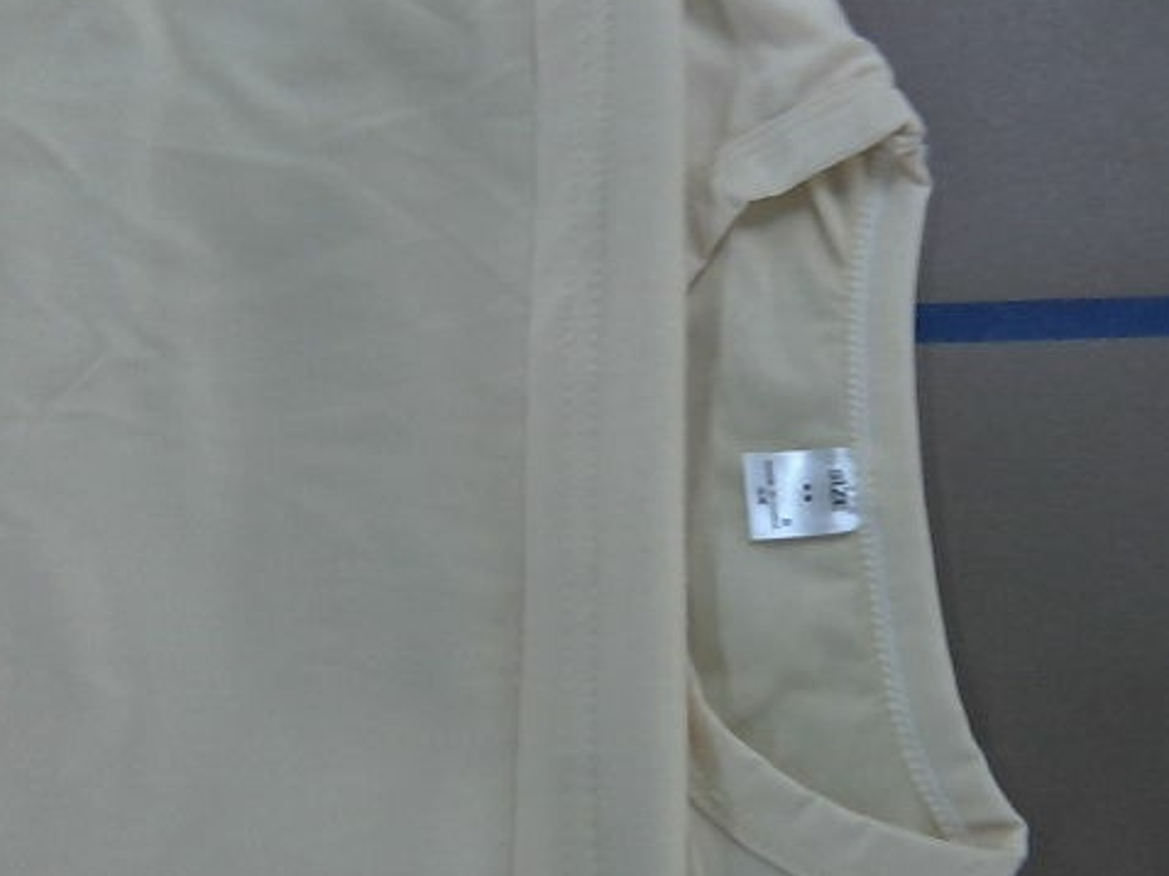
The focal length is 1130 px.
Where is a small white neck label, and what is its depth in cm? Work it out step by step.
Pixel: (800, 493)
Opposite edges: (747, 497), (857, 489)
Apparent span = sqrt((857 - 747)^2 + (497 - 489)^2) = 110 px
Actual span: about 2.6 cm
Depth = focal length * actual span / apparent span = 1130 * 2.6 / 110 = 26.7 cm
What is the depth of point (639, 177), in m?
0.271
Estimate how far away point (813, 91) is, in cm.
28.0
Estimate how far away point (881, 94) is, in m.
0.278
